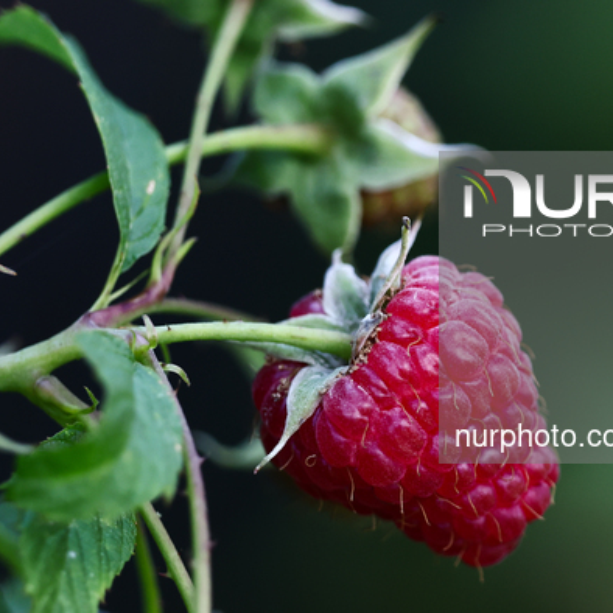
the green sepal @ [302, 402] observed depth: 3.1 inches
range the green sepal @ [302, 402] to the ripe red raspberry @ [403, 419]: 0.3 inches
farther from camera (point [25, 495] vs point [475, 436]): point [475, 436]
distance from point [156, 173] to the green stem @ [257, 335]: 0.7 inches
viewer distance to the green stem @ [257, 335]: 2.9 inches
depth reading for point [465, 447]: 3.2 inches
